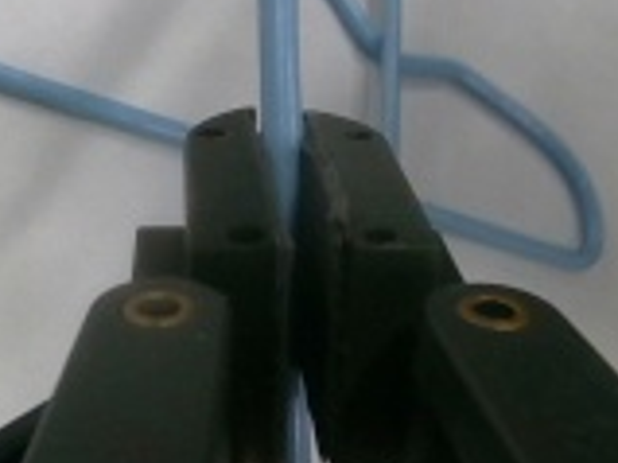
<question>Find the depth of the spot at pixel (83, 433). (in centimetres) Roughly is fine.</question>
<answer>6 cm.</answer>
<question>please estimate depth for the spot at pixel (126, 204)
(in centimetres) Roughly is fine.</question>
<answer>It's 15 cm away.</answer>
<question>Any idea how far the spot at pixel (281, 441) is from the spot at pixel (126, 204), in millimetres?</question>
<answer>Just about 73 mm.</answer>
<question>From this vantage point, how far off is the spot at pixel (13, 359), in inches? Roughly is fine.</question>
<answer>Somewhere near 5 in.</answer>
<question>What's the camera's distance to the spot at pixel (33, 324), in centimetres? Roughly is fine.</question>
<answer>14 cm or so.</answer>
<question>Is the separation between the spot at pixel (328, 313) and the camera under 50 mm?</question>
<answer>no</answer>
